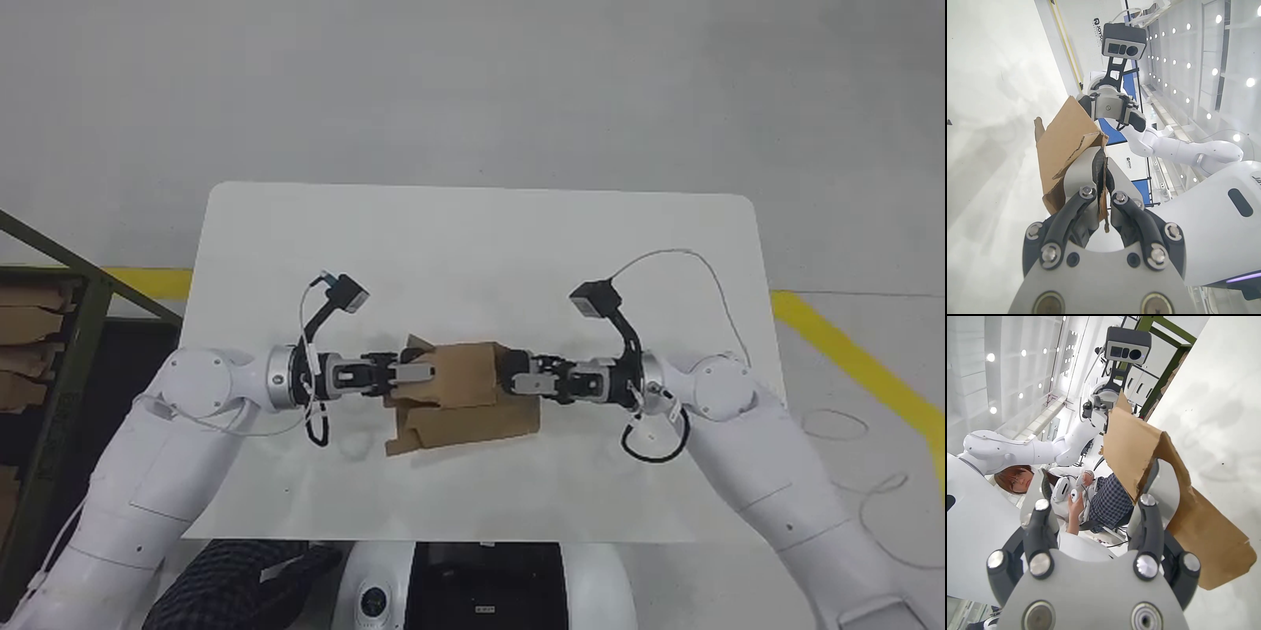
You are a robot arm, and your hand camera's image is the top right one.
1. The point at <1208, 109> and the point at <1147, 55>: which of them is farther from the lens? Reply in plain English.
When the point at <1208, 109> and the point at <1147, 55> are compared by camera distance, the farther is the point at <1147, 55>.
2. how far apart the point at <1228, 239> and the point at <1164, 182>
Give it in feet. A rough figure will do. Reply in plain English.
The actual distance between the point at <1228, 239> and the point at <1164, 182> is close to 18 ft.
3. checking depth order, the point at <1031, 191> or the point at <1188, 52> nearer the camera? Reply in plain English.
The nearer to the camera, of the point at <1031, 191> and the point at <1188, 52>, is the point at <1031, 191>.
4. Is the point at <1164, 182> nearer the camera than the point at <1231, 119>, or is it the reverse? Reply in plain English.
Of the point at <1164, 182> and the point at <1231, 119>, the shallower in depth is the point at <1231, 119>.
